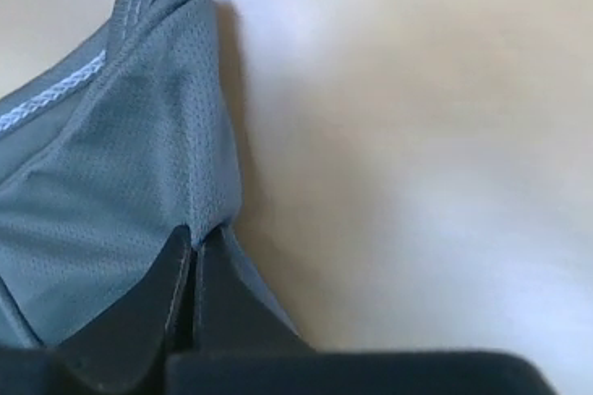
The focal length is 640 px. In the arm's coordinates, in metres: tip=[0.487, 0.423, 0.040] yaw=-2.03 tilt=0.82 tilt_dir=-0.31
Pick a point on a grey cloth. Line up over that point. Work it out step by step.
Grey cloth: pixel (47, 198)
Spot straight below the gripper: (210, 229)
Gap right in the image ≈ -0.039 m
Gap up in the image ≈ 0.009 m
Image right, in the arm's axes = (cos(yaw), sin(yaw)) = (cos(-2.03), sin(-2.03)) = (-0.443, -0.896)
Image up, in the arm's axes = (-sin(yaw), cos(yaw)) = (0.896, -0.443)
Move = gap right × image right + gap up × image up = -0.039 × (-0.443, -0.896) + 0.009 × (0.896, -0.443) = (0.025, 0.031) m
New position = tip + move = (0.487, 0.423) + (0.025, 0.031) = (0.512, 0.454) m
Length of the move = √(0.025² + 0.031²) = 0.040 m
Lined up to begin with (within 0.02 m)? 0.040 ≥ 0.02, so no
